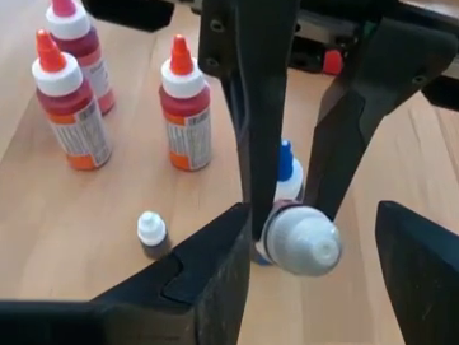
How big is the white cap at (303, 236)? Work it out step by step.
Real span ≈ 1.9 cm
Endpoints: (303, 206), (303, 274)
Span in the image = 274 − 206 = 68 px
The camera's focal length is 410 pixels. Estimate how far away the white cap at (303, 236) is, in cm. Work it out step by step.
Depth = focal length × real span ÷ span in the image = 410 × 1.9 ÷ 68 = 11.5 cm
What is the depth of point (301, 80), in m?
0.414
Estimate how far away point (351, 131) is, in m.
0.135
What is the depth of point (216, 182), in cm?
33.3
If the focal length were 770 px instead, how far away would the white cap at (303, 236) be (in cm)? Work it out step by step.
Depth = focal length × real span ÷ span in the image = 770 × 1.9 ÷ 68 = 21.5 cm
